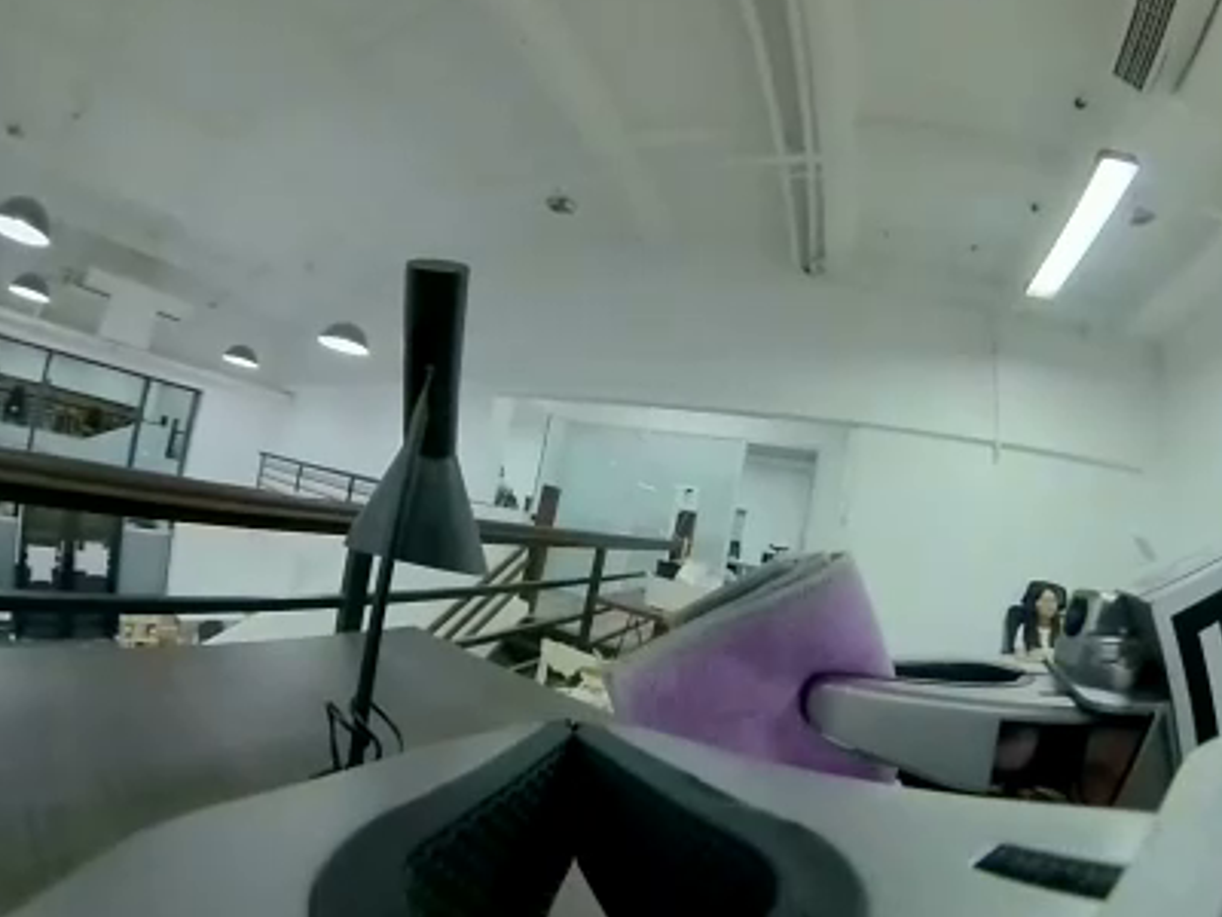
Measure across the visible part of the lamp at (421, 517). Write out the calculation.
Actual size ≈ 10.0 cm
Edges: (364, 510), (474, 524)
Size in pixels = √((474 − 364)² + (524 − 510)²) = 111 px
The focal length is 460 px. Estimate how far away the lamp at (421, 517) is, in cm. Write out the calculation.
Distance = focal length × actual size / size in pixels = 460 × 10.0 / 111 = 41.4 cm
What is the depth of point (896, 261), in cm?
292.1
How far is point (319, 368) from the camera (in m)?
5.251
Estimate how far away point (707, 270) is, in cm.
361.1
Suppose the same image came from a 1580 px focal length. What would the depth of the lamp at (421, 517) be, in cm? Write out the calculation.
Distance = focal length × actual size / size in pixels = 1580 × 10.0 / 111 = 142.3 cm
